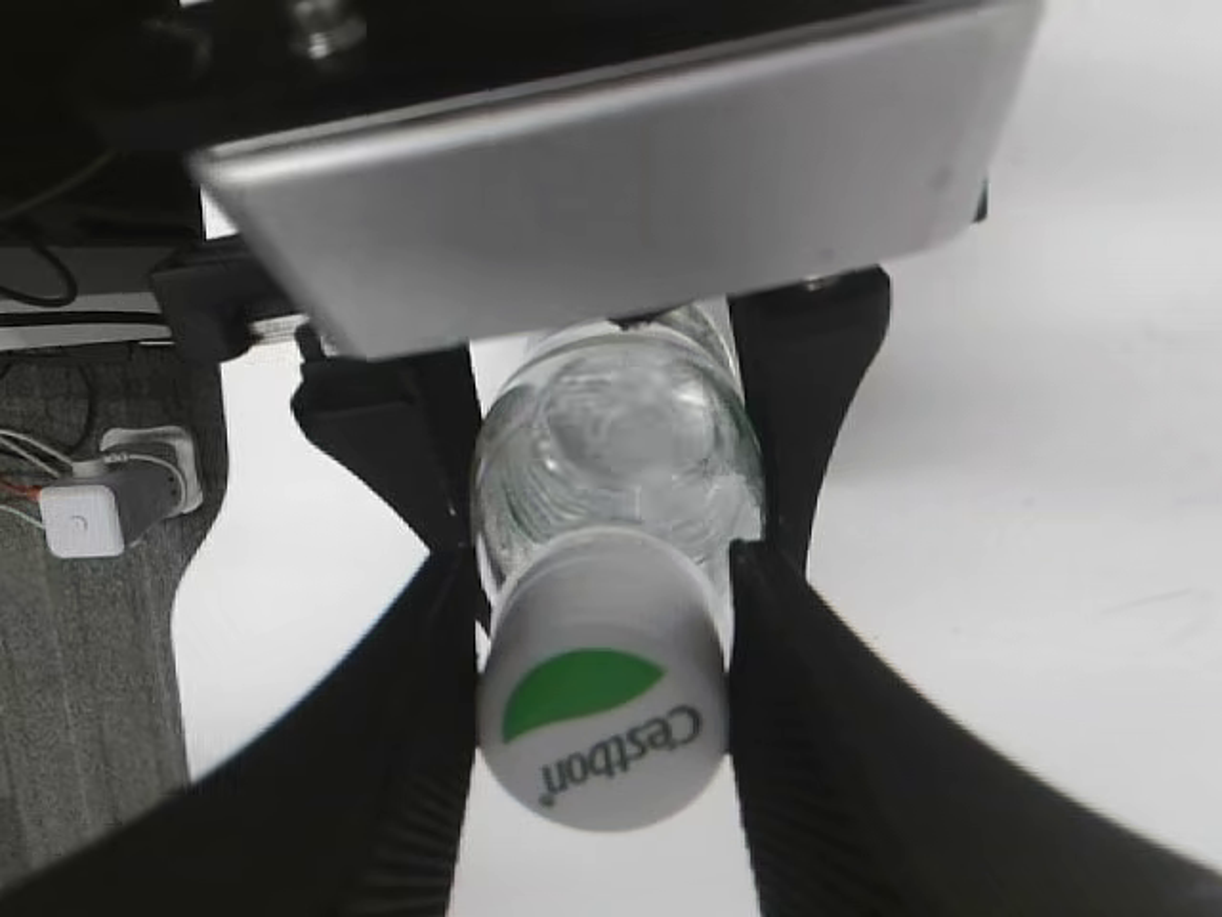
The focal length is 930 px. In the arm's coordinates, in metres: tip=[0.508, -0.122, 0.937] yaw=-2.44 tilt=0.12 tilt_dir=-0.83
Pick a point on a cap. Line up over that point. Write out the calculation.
Cap: at (600, 726)
Going straight down, the gripper lands at: (606, 620)
Gap right in the image ~ 0.000 m
Gap up in the image ~ -0.004 m
Image right, in the arm's axes = (cos(yaw), sin(yaw)) = (cos(-2.44), sin(-2.44)) = (-0.764, -0.645)
Image up, in the arm's axes = (-sin(yaw), cos(yaw)) = (0.645, -0.764)
Move = gap right * image right + gap up * image up = 0.000 * (-0.764, -0.645) + (-0.004) * (0.645, -0.764) = (-0.003, 0.003) m
Goal = tip + move = (0.508, -0.122) + (-0.003, 0.003) = (0.505, -0.119) m
Length of the move = sqrt((-0.003)**2 + 0.003**2) = 0.004 m
Already lined up (within 0.02 m)? 0.004 < 0.02, so yes
